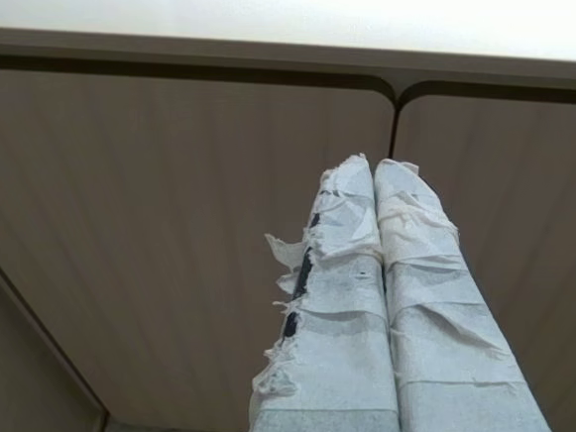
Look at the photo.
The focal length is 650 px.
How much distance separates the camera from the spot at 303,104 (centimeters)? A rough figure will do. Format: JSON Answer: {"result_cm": 49}
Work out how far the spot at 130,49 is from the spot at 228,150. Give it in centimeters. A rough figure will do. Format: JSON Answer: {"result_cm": 12}
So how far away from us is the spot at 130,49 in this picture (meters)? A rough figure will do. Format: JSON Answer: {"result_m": 0.46}
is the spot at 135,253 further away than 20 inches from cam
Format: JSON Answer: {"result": true}
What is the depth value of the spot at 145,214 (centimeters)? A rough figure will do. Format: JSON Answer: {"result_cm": 63}
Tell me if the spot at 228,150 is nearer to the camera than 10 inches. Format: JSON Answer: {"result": false}
